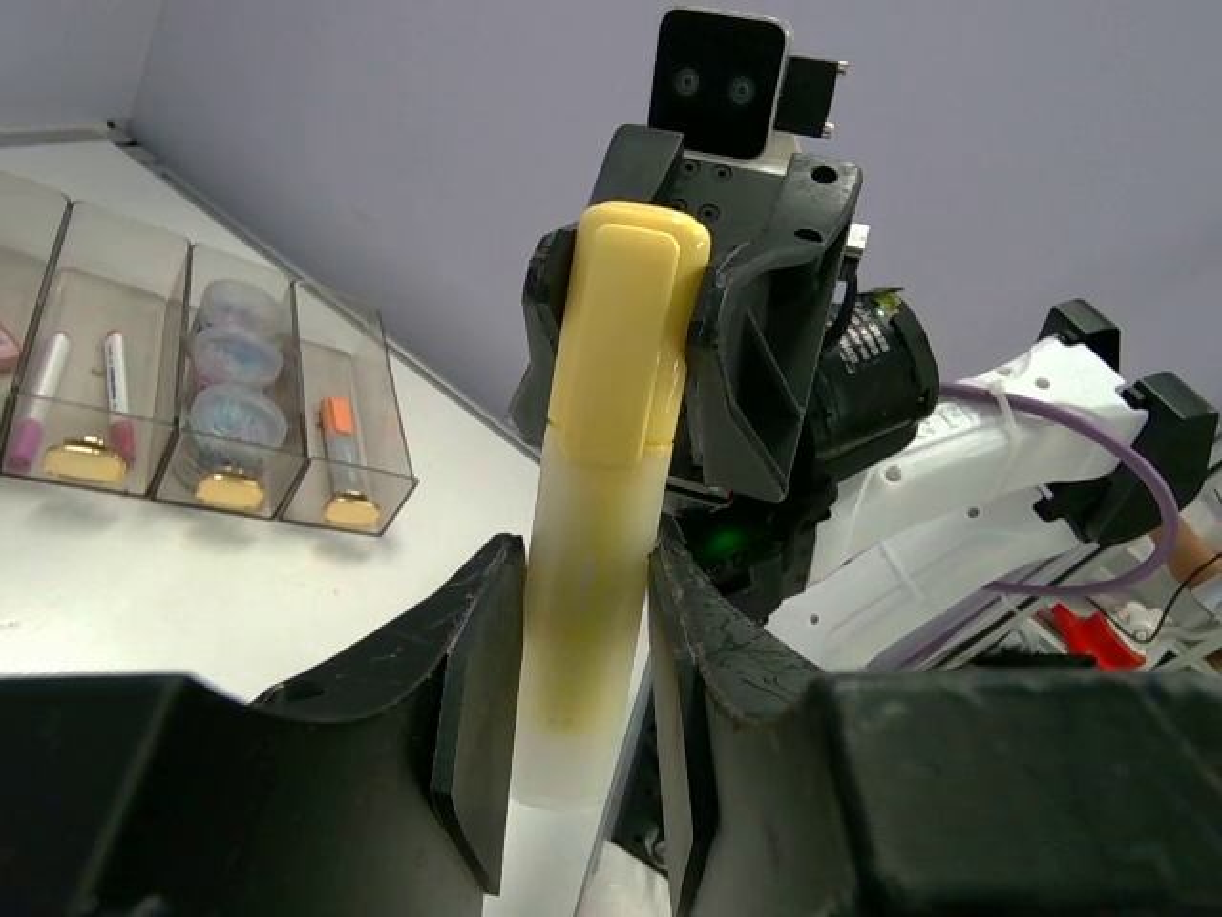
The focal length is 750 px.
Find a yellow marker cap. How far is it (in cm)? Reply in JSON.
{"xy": [642, 253], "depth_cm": 12.6}
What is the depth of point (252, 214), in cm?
78.5
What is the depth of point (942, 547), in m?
0.447
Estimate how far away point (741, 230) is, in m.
0.222
